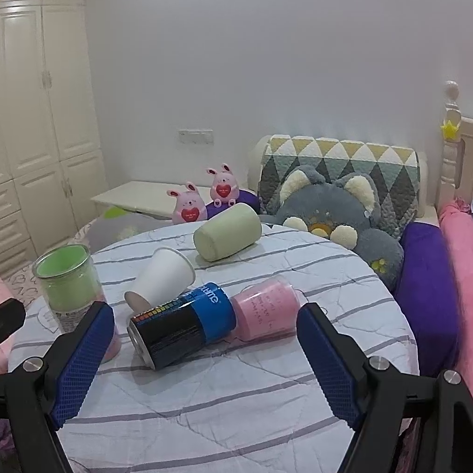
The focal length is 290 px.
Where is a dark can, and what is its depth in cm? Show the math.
Pixel: (199, 317)
Opposite edges: (171, 300), (194, 351)
Size in pixels = sqrt((194 - 171)^2 + (351 - 300)^2) = 56 px
Physical size ≈ 6.1 cm
Depth = focal length * physical size / size in pixels = 290 * 6.1 / 56 = 31.6 cm
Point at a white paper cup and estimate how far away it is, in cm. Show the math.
Pixel: (168, 273)
Opposite edges: (131, 308), (184, 256)
Size in pixels = sqrt((184 - 131)^2 + (308 - 256)^2) = 74 px
Physical size ≈ 10.1 cm
Depth = focal length * physical size / size in pixels = 290 * 10.1 / 74 = 39.6 cm
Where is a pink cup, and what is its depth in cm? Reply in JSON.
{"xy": [267, 307], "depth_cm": 29.9}
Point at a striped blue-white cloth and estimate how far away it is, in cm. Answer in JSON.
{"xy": [233, 430], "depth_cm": 21.2}
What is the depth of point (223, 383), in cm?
26.6
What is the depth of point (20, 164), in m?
1.609
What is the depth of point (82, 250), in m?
0.289
